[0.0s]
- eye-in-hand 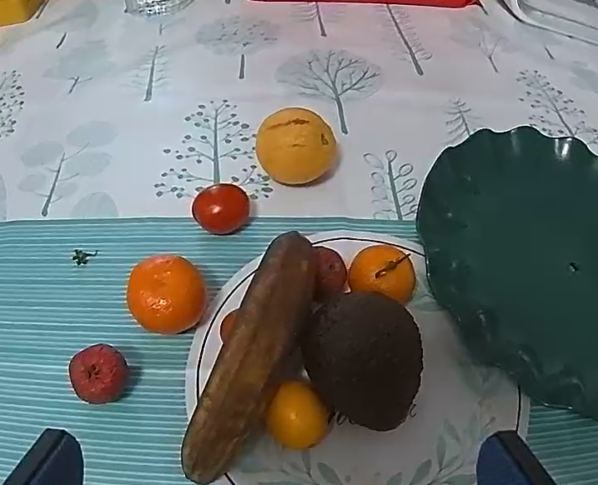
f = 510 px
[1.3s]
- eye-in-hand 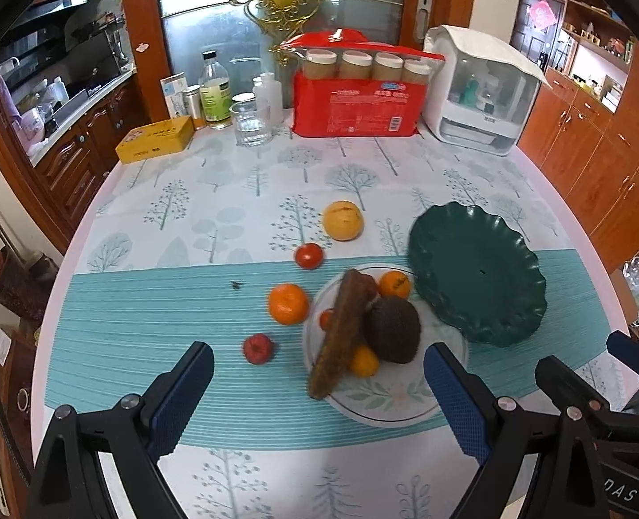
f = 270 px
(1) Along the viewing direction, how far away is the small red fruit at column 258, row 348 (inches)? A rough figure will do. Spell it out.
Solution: ten inches
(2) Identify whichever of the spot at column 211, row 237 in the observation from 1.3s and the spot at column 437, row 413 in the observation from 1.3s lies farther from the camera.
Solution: the spot at column 211, row 237 in the observation from 1.3s
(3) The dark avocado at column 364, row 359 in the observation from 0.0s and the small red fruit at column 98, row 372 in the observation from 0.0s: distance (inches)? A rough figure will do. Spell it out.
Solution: five inches
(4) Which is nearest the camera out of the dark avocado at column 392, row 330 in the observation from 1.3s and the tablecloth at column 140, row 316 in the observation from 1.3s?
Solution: the dark avocado
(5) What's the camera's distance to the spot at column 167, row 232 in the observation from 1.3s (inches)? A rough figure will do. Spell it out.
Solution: fifteen inches
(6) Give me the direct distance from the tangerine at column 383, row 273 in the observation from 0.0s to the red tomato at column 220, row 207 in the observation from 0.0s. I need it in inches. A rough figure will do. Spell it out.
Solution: four inches
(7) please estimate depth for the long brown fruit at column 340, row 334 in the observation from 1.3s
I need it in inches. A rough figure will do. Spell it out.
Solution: ten inches
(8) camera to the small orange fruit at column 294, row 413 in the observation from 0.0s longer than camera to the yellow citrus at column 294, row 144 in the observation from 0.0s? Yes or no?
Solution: no
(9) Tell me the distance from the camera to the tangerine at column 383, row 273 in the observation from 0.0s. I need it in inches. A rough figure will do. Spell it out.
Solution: eleven inches
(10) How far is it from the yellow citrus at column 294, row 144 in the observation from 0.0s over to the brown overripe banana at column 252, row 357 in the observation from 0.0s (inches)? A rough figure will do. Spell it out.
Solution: six inches
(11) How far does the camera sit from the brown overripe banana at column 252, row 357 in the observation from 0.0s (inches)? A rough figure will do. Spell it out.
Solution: nine inches
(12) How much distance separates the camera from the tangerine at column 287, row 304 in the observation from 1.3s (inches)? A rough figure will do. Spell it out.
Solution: eleven inches
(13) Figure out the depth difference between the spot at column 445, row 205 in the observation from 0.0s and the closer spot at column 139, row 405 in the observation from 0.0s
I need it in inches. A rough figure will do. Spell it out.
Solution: three inches
